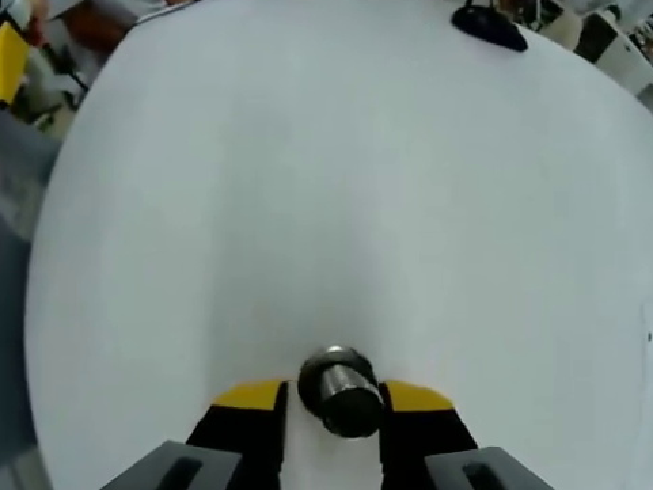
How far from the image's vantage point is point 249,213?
0.511 feet

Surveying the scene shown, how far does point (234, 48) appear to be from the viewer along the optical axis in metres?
0.21

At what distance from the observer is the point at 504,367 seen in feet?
0.44

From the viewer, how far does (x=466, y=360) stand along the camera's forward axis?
5.30 inches

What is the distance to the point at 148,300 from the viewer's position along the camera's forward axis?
138mm

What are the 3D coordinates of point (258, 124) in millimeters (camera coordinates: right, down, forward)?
(-45, -80, 176)

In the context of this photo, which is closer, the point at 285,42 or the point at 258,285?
the point at 258,285

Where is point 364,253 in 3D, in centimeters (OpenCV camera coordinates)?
(2.0, 0.4, 15.1)

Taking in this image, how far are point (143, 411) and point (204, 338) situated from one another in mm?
62

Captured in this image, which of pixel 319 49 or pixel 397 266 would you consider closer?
pixel 397 266

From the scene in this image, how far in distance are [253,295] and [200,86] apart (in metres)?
0.17

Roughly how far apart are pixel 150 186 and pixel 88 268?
69 mm

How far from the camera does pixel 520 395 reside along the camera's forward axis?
0.13 m

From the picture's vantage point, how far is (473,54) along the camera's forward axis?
0.22 metres

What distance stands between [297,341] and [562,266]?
185 mm

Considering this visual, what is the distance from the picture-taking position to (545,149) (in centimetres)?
18.6

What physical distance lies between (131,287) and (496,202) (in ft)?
0.76

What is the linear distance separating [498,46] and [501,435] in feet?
1.25

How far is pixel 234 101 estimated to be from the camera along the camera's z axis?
0.18 m

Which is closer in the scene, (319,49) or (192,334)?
(192,334)

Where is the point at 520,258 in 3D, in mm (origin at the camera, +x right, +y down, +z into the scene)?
(124, 7, 154)
